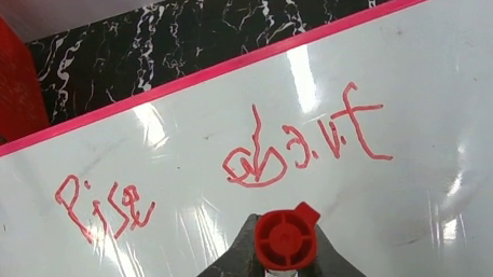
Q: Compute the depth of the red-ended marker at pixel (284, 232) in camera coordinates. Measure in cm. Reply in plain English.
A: The depth of the red-ended marker at pixel (284, 232) is 10cm.
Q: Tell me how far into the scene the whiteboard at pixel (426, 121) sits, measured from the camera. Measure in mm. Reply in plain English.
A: The whiteboard at pixel (426, 121) appears at a camera distance of 218mm.
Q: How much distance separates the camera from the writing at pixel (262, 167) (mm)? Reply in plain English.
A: The writing at pixel (262, 167) lies at roughly 234mm from the camera.
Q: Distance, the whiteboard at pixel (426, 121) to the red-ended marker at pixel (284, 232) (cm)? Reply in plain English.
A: Going straight from the whiteboard at pixel (426, 121) to the red-ended marker at pixel (284, 232) covers 14cm.
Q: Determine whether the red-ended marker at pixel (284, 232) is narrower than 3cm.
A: yep
